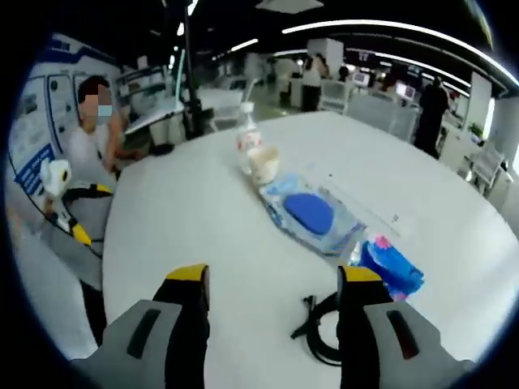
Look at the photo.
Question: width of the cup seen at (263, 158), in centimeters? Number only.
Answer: 5.9

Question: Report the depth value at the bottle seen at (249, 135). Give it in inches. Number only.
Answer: 14.4

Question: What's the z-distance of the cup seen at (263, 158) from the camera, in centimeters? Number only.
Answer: 35.2

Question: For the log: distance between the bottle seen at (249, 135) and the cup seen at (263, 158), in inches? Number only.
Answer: 2.6

